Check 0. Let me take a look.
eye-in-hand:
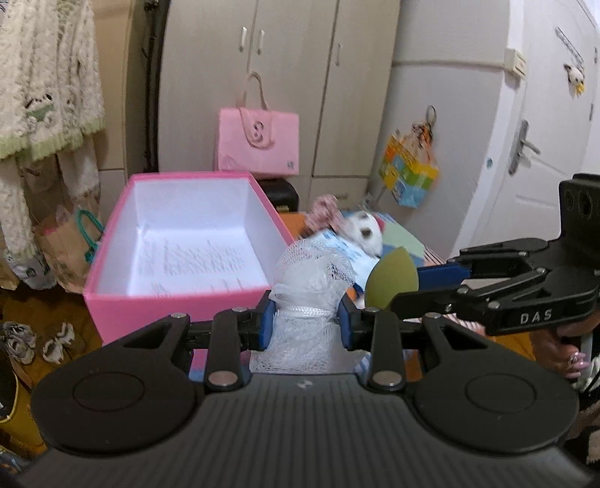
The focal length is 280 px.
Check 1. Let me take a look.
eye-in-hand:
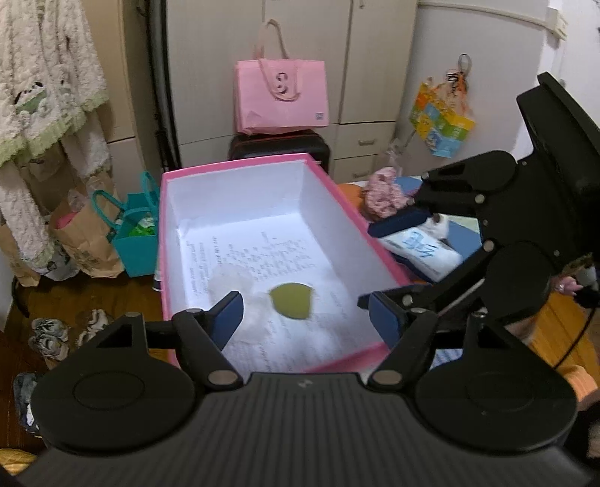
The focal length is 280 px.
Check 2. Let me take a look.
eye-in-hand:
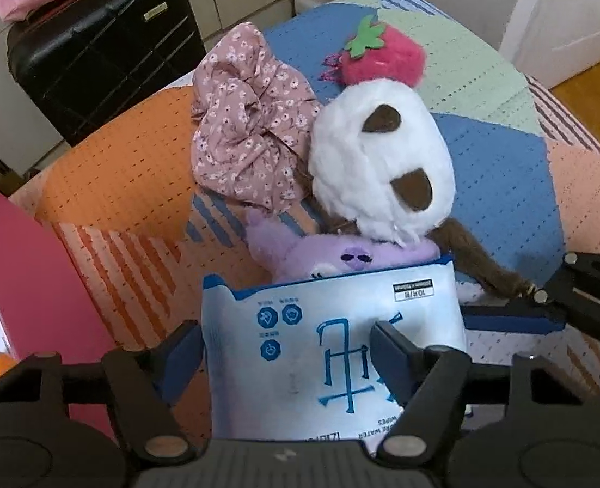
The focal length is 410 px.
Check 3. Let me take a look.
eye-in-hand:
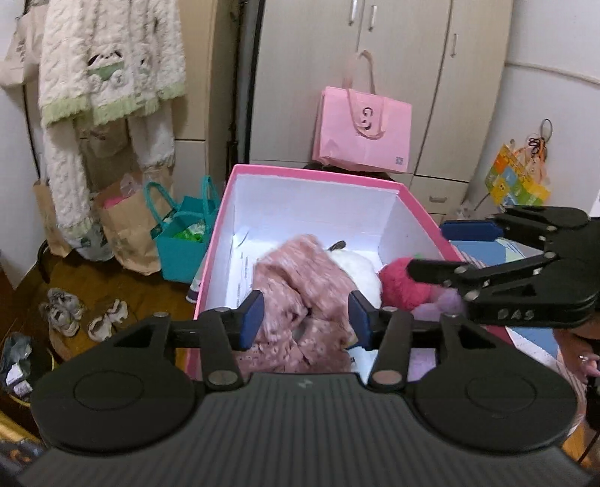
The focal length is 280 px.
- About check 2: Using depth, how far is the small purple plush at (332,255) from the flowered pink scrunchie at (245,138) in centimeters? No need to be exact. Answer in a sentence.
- The distance from the small purple plush at (332,255) to the flowered pink scrunchie at (245,138) is 8 cm.
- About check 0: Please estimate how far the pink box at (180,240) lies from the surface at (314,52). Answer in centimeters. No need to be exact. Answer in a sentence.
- Measured in 3D, the distance from the pink box at (180,240) to the surface at (314,52) is 99 cm.
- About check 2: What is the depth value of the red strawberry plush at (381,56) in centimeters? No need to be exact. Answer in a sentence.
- In camera coordinates, the red strawberry plush at (381,56) has a depth of 24 cm.
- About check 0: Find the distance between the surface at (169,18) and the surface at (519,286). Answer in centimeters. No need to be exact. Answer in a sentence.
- The estimated distance from the surface at (519,286) to the surface at (169,18) is 120 cm.
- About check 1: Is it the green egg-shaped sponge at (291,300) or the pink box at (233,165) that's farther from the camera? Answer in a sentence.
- Of the green egg-shaped sponge at (291,300) and the pink box at (233,165), the one farther from the camera is the pink box.
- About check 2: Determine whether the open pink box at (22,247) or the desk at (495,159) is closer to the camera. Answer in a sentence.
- The nearer to the camera, of the open pink box at (22,247) and the desk at (495,159), is the open pink box.
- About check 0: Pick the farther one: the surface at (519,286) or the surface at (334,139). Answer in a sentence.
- Looking at the surface at (519,286) and the surface at (334,139), the one further back is the surface at (334,139).
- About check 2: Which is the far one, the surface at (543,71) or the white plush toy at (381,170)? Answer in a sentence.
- Seen from the camera, of the surface at (543,71) and the white plush toy at (381,170) the further one is the surface at (543,71).
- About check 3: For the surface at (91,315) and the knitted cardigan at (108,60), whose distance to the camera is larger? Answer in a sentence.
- Between the surface at (91,315) and the knitted cardigan at (108,60), the greater distance from the camera belongs to the surface at (91,315).
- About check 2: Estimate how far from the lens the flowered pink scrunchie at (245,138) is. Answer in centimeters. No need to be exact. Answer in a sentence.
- Measured from the camera, the flowered pink scrunchie at (245,138) is 22 cm away.
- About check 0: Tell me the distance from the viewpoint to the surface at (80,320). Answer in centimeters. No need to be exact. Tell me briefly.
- The depth of the surface at (80,320) is 90 cm.
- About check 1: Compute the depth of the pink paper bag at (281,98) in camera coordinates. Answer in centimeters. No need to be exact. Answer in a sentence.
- The camera sees the pink paper bag at (281,98) at a depth of 88 cm.
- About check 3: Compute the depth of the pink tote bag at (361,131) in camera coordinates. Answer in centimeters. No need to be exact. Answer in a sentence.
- The distance from the camera to the pink tote bag at (361,131) comes out to 86 cm.
